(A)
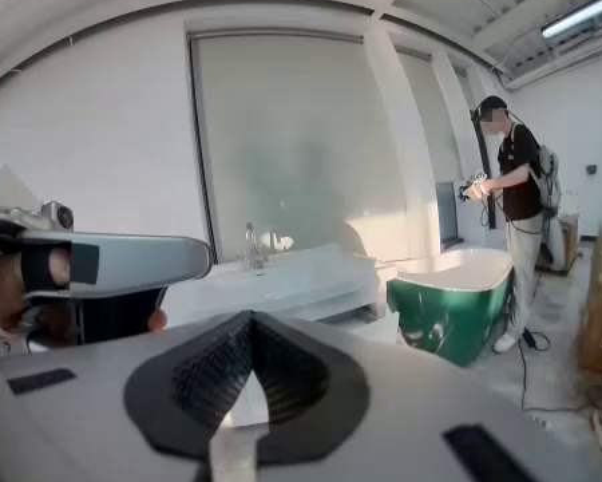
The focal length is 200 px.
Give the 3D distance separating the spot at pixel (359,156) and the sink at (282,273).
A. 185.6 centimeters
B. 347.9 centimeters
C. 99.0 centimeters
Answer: C
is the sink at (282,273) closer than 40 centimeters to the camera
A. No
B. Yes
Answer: A
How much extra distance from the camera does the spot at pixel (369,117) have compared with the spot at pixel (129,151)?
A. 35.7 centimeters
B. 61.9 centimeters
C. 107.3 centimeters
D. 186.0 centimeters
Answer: B
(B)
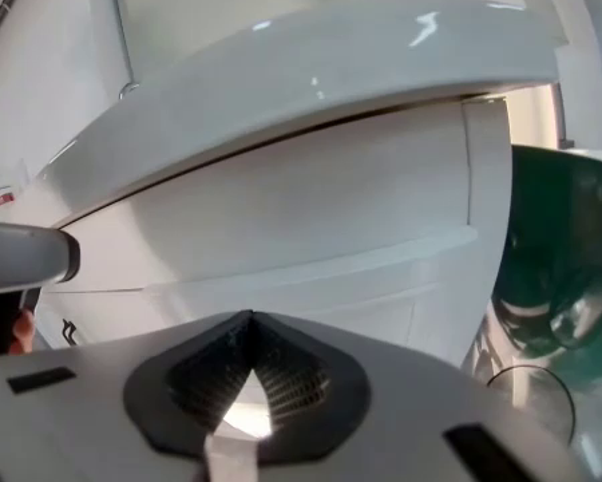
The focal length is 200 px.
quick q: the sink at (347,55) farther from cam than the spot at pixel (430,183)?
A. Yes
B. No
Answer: B
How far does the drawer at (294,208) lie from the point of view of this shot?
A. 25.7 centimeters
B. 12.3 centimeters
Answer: B
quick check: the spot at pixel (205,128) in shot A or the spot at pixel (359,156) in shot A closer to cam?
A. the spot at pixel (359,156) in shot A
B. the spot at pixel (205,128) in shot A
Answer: B
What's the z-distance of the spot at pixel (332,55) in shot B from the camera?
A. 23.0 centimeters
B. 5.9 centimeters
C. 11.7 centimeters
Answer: B
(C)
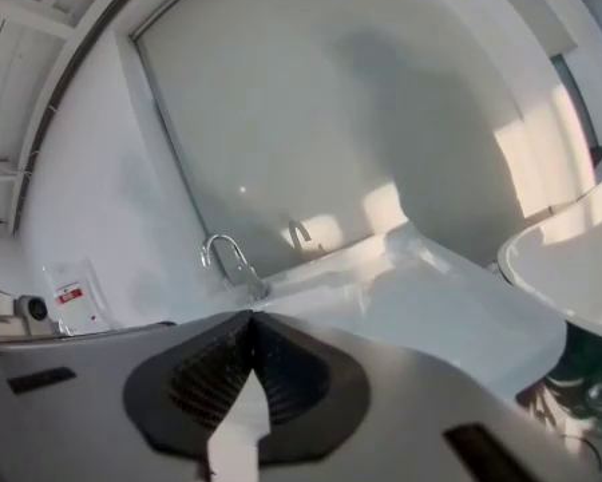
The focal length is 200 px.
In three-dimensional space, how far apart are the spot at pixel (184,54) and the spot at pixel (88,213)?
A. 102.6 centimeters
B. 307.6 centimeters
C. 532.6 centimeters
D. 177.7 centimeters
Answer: A
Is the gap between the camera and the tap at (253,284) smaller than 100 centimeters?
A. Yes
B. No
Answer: A
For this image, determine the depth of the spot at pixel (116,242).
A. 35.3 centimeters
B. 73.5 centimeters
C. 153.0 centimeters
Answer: B
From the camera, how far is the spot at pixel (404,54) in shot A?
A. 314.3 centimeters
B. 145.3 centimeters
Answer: B
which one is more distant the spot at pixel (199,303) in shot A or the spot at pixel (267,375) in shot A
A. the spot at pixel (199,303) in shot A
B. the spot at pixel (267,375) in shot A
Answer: A
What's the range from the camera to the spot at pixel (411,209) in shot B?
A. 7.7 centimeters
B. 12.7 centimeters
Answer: B
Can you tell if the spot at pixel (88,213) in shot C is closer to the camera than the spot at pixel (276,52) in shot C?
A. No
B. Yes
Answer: A
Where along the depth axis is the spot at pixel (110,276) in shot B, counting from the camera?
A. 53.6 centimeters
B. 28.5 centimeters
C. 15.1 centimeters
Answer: C
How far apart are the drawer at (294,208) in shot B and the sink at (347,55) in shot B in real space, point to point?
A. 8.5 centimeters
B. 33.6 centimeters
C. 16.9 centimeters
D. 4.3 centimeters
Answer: A
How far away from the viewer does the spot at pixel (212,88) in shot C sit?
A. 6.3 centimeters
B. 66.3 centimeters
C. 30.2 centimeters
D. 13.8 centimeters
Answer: B
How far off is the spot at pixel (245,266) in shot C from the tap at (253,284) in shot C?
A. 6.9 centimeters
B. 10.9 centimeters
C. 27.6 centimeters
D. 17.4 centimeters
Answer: A
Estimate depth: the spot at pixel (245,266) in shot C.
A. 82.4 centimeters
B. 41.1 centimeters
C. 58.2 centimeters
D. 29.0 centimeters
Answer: C
